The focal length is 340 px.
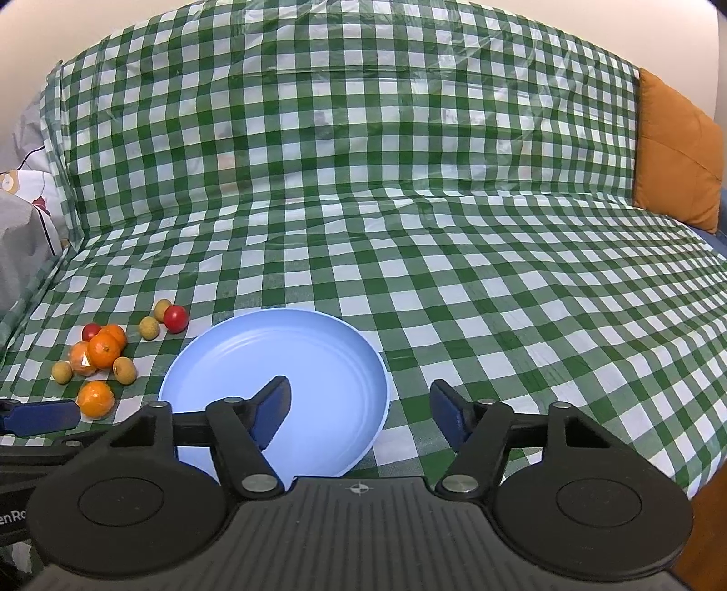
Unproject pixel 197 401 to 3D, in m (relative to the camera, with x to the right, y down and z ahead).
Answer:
(-0.145, 0.086, 0.272)

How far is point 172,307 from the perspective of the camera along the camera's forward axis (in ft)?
1.147

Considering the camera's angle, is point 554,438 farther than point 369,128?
No

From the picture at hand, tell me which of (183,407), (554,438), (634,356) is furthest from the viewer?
(634,356)

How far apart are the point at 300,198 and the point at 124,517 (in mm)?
601

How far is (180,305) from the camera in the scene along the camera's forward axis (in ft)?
1.268

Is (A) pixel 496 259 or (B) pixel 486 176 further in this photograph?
(B) pixel 486 176

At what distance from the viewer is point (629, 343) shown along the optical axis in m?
0.324

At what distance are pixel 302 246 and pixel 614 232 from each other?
630mm

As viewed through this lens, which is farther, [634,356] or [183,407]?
[634,356]

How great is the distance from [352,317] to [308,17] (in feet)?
1.794

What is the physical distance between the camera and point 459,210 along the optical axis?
559mm

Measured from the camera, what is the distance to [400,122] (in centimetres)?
56.8

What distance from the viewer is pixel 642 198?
671mm

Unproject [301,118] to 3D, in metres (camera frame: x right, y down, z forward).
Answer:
(-0.104, -0.334, 0.541)

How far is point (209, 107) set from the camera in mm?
484

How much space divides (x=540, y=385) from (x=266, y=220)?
0.460 meters

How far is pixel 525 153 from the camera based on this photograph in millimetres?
619

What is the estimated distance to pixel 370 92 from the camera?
537 millimetres

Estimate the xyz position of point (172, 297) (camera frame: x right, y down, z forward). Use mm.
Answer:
(-244, -9, 397)

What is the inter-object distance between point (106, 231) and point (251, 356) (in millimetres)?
504

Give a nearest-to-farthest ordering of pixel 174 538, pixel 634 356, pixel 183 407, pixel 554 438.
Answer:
pixel 174 538 < pixel 554 438 < pixel 183 407 < pixel 634 356

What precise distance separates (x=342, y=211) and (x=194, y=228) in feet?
0.836
